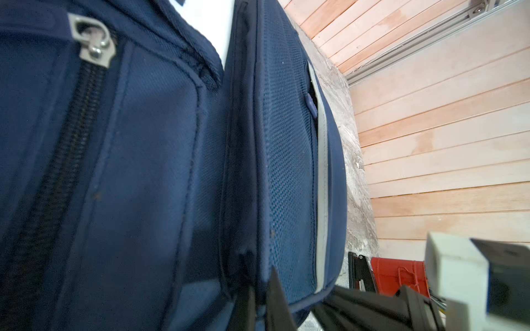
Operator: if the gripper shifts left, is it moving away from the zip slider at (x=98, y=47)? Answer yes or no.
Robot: no
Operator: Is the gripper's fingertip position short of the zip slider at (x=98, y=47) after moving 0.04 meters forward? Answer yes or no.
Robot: no
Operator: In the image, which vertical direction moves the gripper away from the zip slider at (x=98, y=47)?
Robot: down
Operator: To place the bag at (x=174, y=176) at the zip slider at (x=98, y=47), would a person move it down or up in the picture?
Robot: up
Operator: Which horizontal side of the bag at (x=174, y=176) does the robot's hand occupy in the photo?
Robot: right
